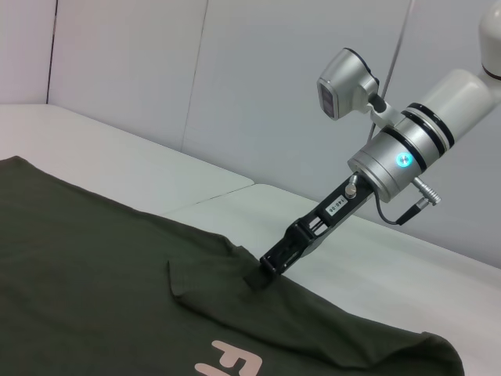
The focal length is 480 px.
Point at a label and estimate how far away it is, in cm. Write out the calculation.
Pixel: (340, 201)
Edges: (329, 212), (344, 198)
Apparent size = √((344 - 329)² + (212 - 198)²) = 21 px
True size ≈ 2.1 cm
Depth = focal length × true size / apparent size = 480 × 2.1 / 21 = 48.0 cm
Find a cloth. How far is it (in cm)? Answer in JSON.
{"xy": [113, 289], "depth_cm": 45.4}
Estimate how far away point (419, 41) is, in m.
0.764
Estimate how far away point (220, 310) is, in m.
0.454
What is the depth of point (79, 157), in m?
0.812
